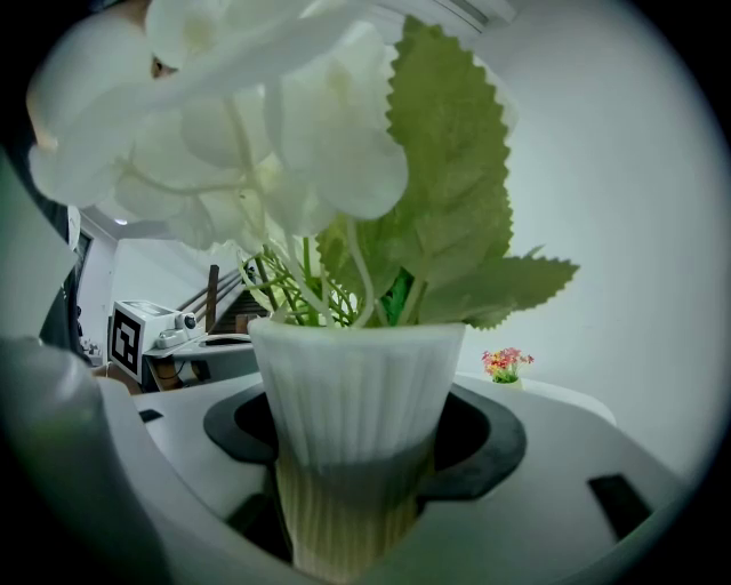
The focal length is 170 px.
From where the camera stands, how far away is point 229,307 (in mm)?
3212

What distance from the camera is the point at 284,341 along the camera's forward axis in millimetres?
59
